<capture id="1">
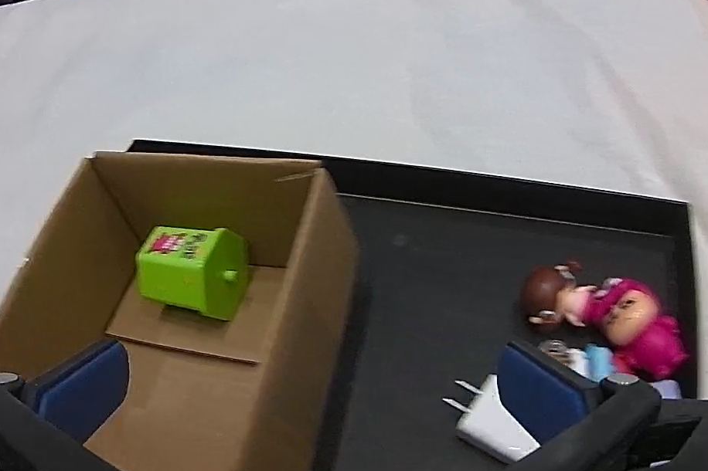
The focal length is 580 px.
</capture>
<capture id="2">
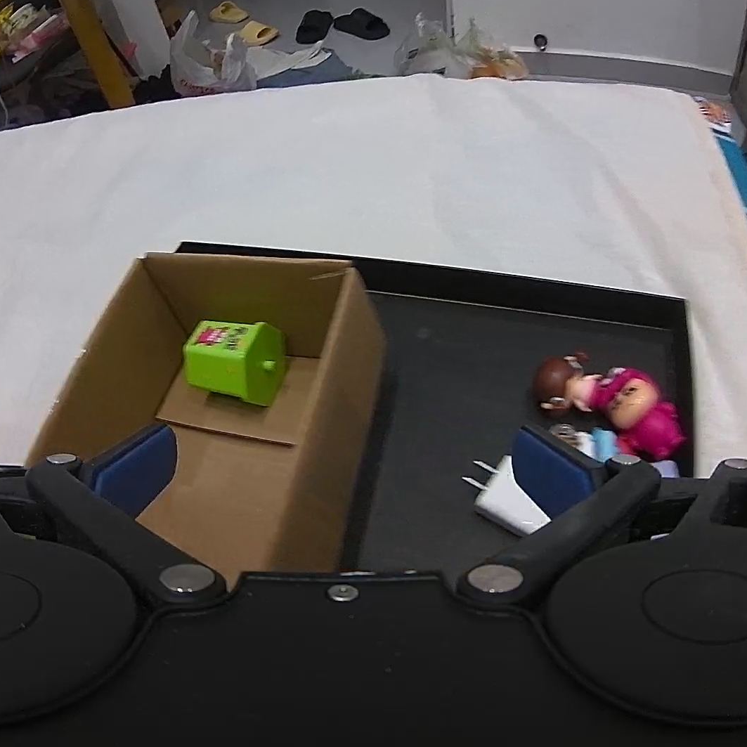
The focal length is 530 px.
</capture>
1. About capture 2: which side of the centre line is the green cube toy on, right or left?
left
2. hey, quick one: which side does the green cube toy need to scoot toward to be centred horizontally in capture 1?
right
